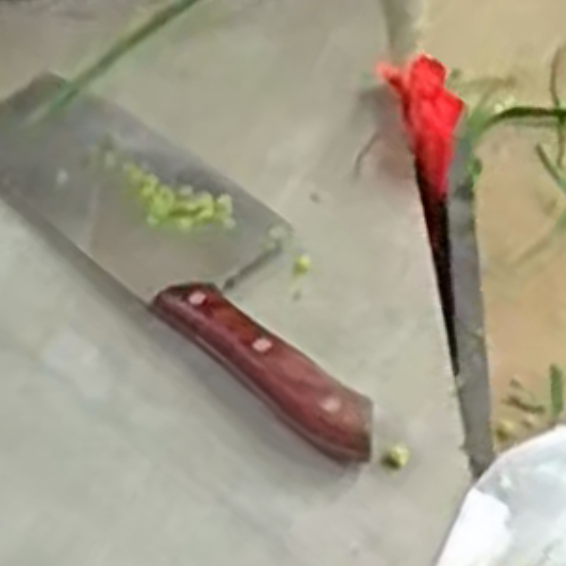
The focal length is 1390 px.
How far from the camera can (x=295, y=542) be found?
53.8cm

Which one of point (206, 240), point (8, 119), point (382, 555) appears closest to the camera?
point (382, 555)

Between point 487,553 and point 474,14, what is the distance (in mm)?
748

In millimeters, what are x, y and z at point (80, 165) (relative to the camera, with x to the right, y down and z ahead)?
(-97, -56, 669)

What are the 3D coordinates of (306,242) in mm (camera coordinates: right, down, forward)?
(11, -18, 640)

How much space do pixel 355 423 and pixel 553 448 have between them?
0.081m

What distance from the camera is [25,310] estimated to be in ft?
2.033

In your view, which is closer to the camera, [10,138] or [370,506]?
[370,506]

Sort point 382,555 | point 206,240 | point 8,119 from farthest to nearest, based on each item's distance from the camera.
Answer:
point 8,119 → point 206,240 → point 382,555

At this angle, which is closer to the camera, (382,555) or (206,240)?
(382,555)

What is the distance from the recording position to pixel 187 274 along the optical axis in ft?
2.052

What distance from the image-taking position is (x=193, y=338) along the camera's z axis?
595 millimetres

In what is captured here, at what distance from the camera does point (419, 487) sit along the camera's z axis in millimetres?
554

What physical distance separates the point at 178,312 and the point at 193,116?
13.1 centimetres

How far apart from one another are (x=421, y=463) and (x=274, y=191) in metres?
0.164

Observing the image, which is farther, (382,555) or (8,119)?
(8,119)

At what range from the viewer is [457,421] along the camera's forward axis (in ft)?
1.899

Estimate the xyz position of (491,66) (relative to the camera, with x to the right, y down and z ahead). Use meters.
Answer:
(0.169, -0.174, 1.149)

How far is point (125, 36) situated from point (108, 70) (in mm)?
25

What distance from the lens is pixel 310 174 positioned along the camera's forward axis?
66.8cm

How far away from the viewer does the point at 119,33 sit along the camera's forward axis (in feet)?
2.410

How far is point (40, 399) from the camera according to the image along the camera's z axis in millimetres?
591

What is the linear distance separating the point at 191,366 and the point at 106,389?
0.125 feet
